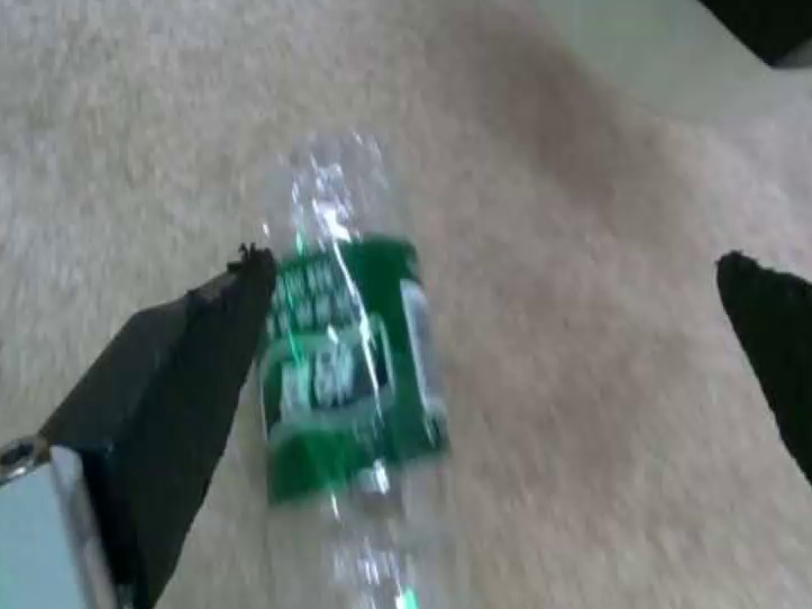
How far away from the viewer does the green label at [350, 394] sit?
Estimated at 15.6 centimeters.
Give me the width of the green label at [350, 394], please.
Around 5.2 centimeters across.
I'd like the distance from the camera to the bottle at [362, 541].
It's about 16.0 centimeters away.
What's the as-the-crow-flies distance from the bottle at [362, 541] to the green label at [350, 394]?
I get 3.3 centimeters.
